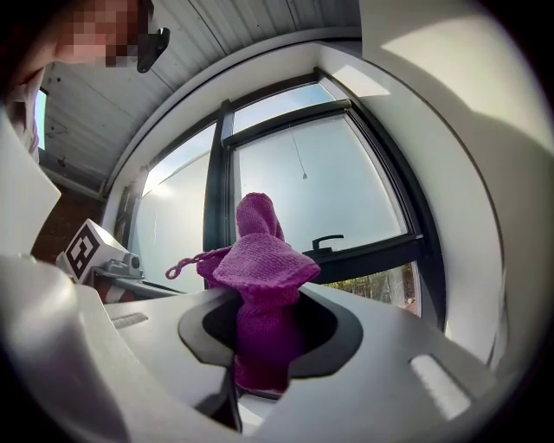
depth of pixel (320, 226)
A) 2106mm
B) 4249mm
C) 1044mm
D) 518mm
D
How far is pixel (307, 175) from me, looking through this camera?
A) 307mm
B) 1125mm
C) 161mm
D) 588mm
D
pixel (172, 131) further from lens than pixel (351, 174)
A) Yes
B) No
A
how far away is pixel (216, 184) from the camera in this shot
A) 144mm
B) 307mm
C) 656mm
C
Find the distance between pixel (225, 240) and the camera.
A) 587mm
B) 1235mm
A
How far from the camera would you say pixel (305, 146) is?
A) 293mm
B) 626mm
B
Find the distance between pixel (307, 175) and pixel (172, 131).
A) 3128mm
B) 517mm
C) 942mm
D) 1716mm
D
